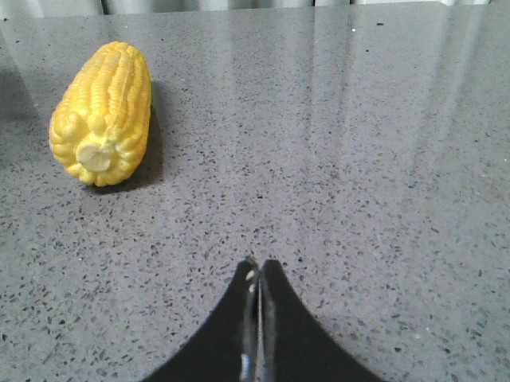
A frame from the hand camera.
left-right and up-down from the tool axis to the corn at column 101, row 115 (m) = left 0.079, up 0.033
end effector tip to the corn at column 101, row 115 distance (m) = 0.133
